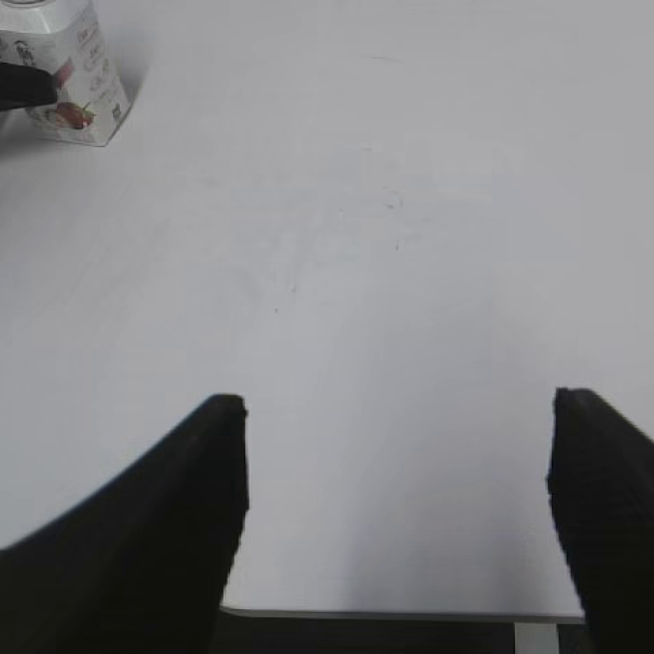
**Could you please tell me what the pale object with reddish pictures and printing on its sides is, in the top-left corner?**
It is a printed carton.

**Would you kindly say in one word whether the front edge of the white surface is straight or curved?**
Straight

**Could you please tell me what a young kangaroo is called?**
A joey

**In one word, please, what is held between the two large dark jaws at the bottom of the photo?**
Nothing

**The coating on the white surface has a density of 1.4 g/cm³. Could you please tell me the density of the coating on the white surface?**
The coating's density is 1.4 g/cm³.

**Determine the displacement, expressed in the gripper frame, that brings the fingertips to the spot at (64, 70). Answer in a sentence.**
The move is 21.1 centimeters to the left, 2.9 centimeters up and 36.7 centimeters forward.

